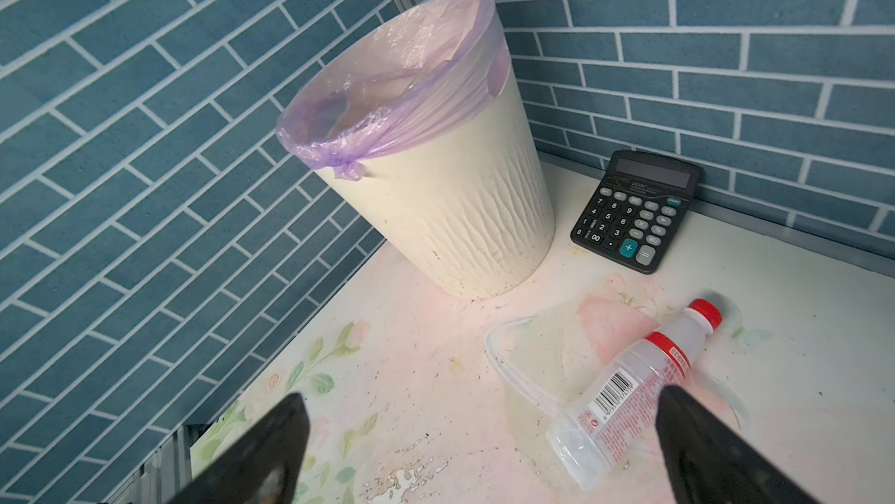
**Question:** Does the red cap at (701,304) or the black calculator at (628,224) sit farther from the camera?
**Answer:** the black calculator

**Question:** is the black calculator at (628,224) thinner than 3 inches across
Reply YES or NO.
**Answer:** NO

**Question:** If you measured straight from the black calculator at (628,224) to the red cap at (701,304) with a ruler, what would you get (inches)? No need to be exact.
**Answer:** approximately 5 inches

